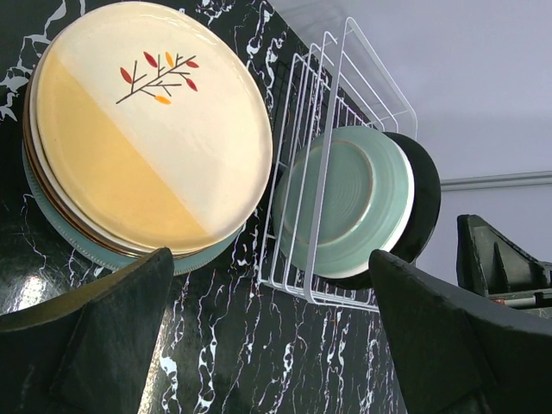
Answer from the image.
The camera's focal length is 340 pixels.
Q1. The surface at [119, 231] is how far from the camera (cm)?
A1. 25.1 centimeters.

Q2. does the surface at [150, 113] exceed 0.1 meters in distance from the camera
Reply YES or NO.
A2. YES.

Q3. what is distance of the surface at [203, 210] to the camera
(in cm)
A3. 30.4 centimeters.

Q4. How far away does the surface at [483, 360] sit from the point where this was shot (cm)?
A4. 6.9 centimeters.

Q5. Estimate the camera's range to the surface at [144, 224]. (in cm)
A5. 26.6 centimeters.

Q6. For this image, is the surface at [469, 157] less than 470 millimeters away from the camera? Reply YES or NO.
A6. NO.

